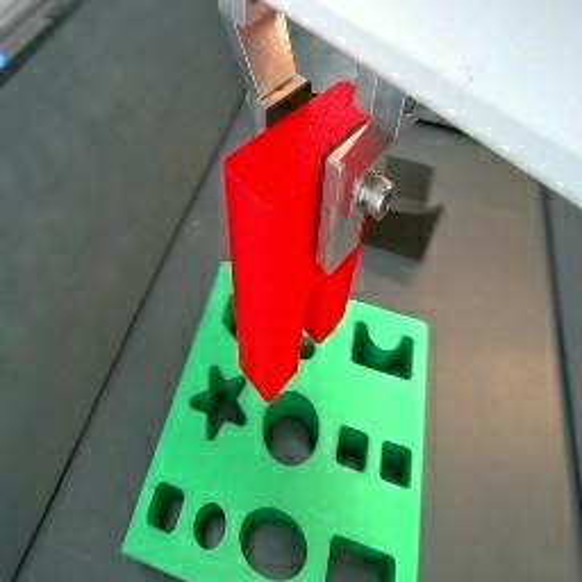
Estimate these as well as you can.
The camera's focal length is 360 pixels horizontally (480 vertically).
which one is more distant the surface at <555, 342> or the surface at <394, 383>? The surface at <555, 342>
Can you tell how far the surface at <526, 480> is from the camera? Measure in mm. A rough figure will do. 353mm
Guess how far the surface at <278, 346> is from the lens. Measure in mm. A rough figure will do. 164mm
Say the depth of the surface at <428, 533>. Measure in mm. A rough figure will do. 333mm
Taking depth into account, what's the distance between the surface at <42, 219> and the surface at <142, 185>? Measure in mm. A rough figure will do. 122mm
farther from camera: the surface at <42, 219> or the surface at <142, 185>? The surface at <142, 185>
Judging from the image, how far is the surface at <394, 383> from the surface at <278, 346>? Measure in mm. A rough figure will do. 217mm
